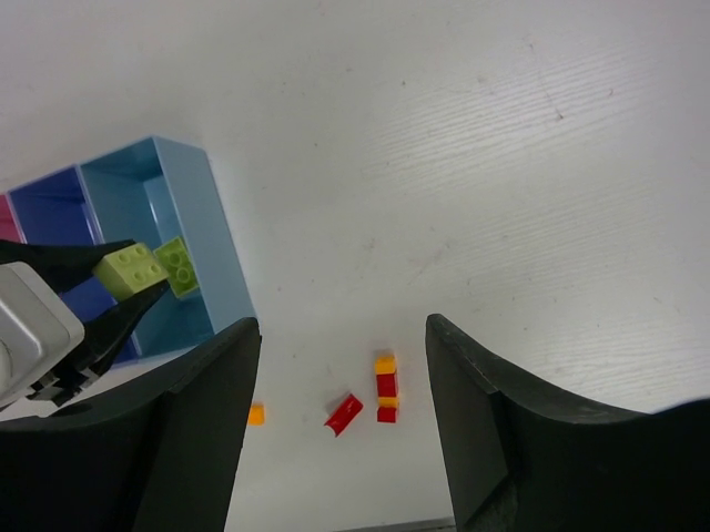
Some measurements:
Q1. how far is the spot at pixel (499, 33) from the spot at pixel (574, 147) in real life
[A] 105 mm [B] 53 mm
A1. A

Q2. Tell me which of the spot at pixel (574, 147) and the spot at pixel (39, 123) is more distant from the lens.
[A] the spot at pixel (39, 123) [B] the spot at pixel (574, 147)
A2. A

Q3. Is the spot at pixel (335, 451) more in the foreground than the spot at pixel (516, 212)?
[A] No [B] Yes
A3. A

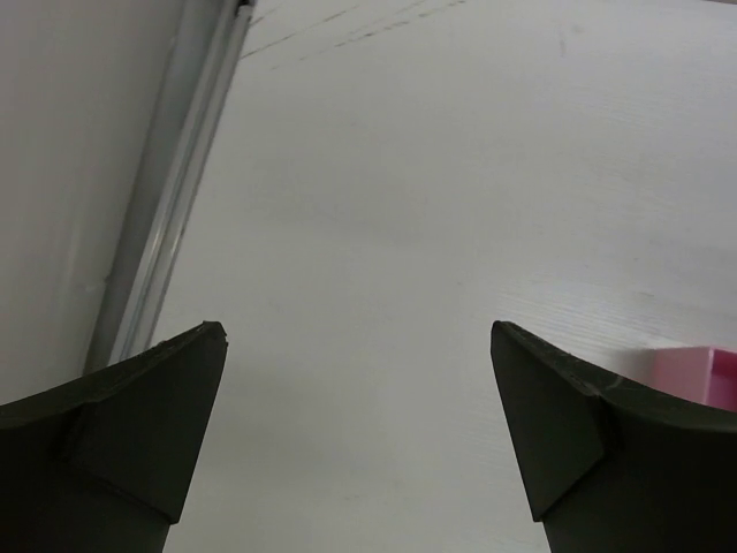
Q4. how far is the spot at pixel (172, 21) from the spot at pixel (21, 495) in real life
[A] 2028 mm [B] 541 mm [C] 1048 mm
A4. B

Q5. Tell me which of the spot at pixel (531, 288) and the spot at pixel (150, 385) is more distant from the lens.
[A] the spot at pixel (150, 385) [B] the spot at pixel (531, 288)
A5. B

Q6. Is the spot at pixel (232, 433) more in the foreground than the spot at pixel (172, 21)?
[A] Yes [B] No
A6. A

